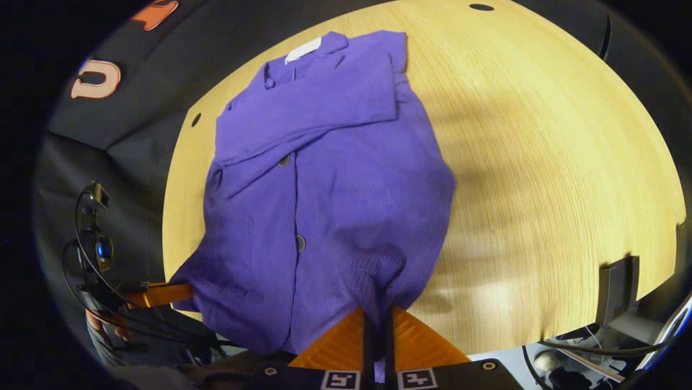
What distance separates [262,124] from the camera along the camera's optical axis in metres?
0.350

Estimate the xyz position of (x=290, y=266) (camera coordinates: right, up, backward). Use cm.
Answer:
(-6.4, -9.1, -24.7)

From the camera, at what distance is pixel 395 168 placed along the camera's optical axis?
0.229 m

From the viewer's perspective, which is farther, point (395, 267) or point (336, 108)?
point (336, 108)

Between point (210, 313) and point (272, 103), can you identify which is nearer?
point (210, 313)

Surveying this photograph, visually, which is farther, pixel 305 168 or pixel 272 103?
pixel 272 103

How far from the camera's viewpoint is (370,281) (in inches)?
6.51

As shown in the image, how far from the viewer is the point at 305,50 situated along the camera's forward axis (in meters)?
0.385

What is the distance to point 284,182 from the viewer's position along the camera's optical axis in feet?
0.943

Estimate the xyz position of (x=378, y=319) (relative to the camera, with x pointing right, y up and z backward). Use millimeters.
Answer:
(18, -87, -124)

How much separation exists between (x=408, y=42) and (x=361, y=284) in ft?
1.272

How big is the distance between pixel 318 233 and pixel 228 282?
0.172m

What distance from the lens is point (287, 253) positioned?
0.254m

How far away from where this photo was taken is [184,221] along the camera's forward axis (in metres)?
0.436

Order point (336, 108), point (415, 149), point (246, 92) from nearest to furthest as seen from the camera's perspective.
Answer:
point (415, 149)
point (336, 108)
point (246, 92)

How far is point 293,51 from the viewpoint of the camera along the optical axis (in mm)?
405

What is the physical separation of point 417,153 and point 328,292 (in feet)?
0.604

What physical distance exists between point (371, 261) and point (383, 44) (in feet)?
1.186

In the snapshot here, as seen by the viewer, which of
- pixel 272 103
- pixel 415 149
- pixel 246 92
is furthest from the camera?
pixel 246 92

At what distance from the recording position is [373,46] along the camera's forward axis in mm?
308

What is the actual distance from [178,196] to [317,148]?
1.490 ft

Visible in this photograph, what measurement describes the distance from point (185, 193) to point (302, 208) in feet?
1.295

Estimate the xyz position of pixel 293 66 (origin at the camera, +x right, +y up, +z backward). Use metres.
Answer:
(-0.112, 0.294, -0.391)
